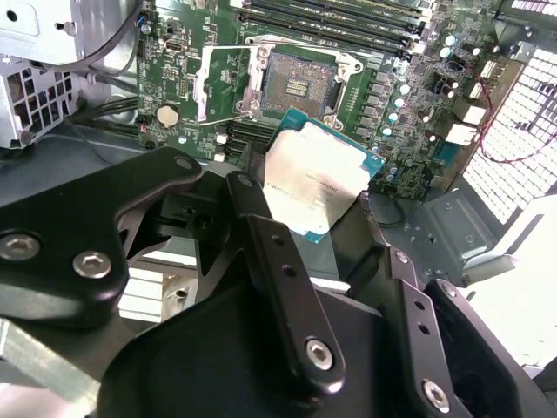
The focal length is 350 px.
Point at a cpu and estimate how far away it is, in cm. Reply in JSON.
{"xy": [318, 170], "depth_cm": 14.2}
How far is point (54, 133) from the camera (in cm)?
33.3
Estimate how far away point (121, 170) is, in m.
0.090
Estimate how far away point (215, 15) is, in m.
0.278
